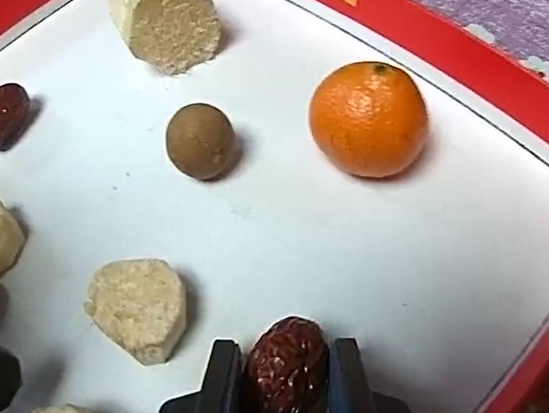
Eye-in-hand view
> In terms of actual physical length, which is longer, the small tan-brown round fruit at pixel <200, 134> or the small orange at pixel <368, 114>?
The small orange
> Relative to the small orange at pixel <368, 114>, tell me if the red-rimmed white tray at pixel <461, 270> is right or left in the image.
Right
> Horizontal direction for moving the red-rimmed white tray at pixel <461, 270> to the small tan-brown round fruit at pixel <200, 134>? (left/right)
Left
> In the displayed image, does the red-rimmed white tray at pixel <461, 270> lie down or up relative to the small tan-brown round fruit at pixel <200, 134>?
Down
> Starting at the red-rimmed white tray at pixel <461, 270> in the picture, would you move down or up to reach the small orange at pixel <368, 114>?
Up
